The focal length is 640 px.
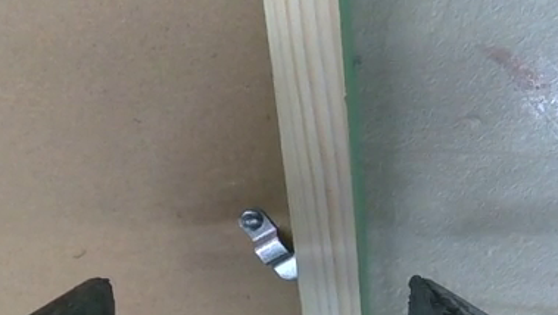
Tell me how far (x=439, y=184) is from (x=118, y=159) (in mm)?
85

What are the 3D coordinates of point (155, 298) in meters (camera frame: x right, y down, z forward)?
(-0.038, 0.042, 0.191)

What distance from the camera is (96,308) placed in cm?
12.9

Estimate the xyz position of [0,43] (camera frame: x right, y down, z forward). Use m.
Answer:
(-0.073, -0.030, 0.165)

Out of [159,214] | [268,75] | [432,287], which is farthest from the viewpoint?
[159,214]

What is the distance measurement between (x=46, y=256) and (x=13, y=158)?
0.107 ft

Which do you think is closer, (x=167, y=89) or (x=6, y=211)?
(x=167, y=89)

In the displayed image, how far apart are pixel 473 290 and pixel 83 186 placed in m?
0.112

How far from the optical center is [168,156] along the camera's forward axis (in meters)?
0.170

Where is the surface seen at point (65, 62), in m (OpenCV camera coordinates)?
(-0.056, -0.025, 0.164)

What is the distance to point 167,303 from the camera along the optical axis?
0.625 feet

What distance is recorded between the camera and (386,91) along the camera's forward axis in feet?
0.505

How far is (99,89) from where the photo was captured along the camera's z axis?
0.543ft

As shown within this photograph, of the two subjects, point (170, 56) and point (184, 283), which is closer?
point (170, 56)

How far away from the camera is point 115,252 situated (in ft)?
0.611

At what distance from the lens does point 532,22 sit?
142 mm

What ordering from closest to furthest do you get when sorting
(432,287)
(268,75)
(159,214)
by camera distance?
(432,287), (268,75), (159,214)

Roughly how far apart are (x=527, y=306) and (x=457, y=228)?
31mm

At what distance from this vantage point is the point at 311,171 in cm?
14.8

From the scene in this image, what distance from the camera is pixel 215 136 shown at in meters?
0.165

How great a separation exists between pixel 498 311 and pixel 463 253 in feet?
0.069
